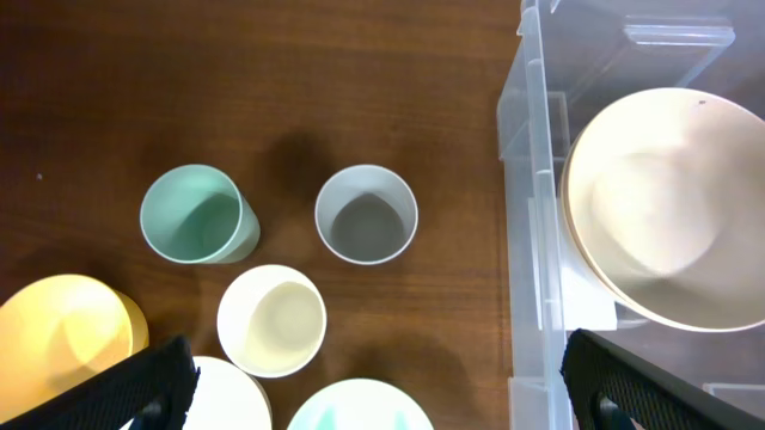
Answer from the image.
[request] For someone facing the lens head-on, which arm, left or right, would have to reach across their body to touch the pale yellow cup located at (73, 324)?
A) left B) right
[reply] A
[request] If x-coordinates increased from the right edge toward the left edge, would the pale yellow cup located at (73, 324) have a higher x-coordinate than the white cup located at (365, 214)?
A) no B) yes
[reply] B
[request] To tow the white cup located at (365, 214) farther from the green cup located at (200, 226), which way should the robot drag it, left or right?
A) left B) right
[reply] B
